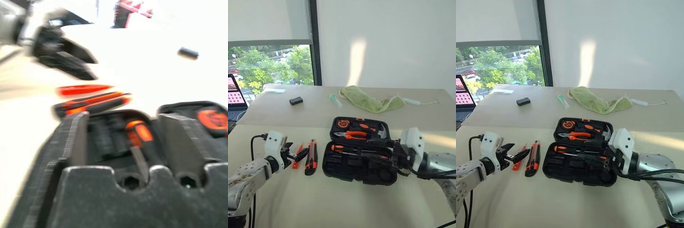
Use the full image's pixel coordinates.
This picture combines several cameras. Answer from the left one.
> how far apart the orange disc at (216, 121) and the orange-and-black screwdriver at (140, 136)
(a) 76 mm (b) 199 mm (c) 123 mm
c
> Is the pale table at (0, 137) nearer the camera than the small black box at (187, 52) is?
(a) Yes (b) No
a
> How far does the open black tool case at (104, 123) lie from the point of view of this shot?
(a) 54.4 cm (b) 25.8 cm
b
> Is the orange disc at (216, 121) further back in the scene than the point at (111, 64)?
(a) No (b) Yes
a
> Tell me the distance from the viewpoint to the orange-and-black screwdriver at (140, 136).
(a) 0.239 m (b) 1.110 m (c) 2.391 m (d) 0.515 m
a
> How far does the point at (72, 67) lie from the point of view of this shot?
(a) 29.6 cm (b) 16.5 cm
a
